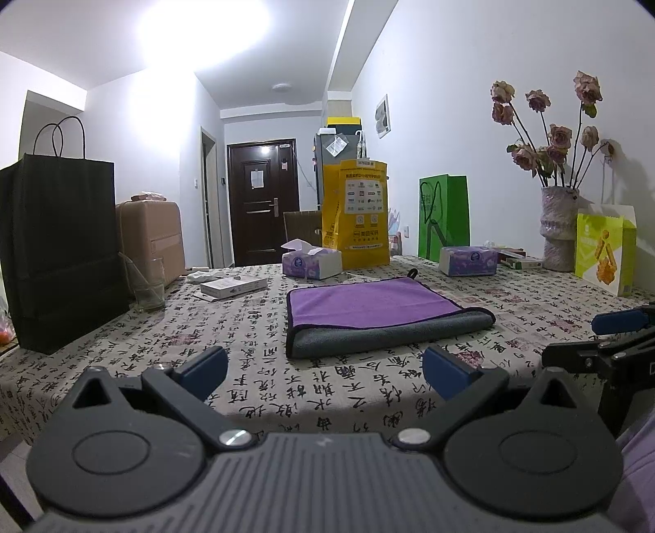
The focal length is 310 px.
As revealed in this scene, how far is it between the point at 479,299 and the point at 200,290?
2.048ft

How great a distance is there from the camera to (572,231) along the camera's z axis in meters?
0.635

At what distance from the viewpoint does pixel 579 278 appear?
600mm

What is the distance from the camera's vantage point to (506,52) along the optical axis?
819mm

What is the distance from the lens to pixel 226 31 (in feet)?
7.012

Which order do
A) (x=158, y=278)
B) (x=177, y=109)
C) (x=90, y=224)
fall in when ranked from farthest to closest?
(x=177, y=109) → (x=158, y=278) → (x=90, y=224)

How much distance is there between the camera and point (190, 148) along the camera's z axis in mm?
3024

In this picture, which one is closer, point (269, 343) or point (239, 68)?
point (269, 343)

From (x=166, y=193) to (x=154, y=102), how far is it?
1059 mm

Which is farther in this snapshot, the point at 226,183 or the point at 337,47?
the point at 226,183

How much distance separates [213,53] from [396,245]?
2.798 meters

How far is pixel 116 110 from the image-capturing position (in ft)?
7.991

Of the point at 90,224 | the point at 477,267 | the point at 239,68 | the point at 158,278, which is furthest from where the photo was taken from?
the point at 239,68

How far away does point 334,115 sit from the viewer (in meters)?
3.805

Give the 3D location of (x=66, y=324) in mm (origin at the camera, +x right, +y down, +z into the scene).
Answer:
(-443, 86, 375)

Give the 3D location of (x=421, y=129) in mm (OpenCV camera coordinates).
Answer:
(625, -946, 1791)

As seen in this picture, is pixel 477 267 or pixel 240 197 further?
pixel 240 197

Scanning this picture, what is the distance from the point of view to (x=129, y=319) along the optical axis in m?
0.501

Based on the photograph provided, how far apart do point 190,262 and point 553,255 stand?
3228 millimetres

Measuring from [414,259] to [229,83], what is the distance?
3795mm

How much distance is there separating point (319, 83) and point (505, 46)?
3.430 m

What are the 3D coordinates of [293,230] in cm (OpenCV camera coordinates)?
(-17.3, -22.7, 158.7)

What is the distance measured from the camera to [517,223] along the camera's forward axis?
3.396ft
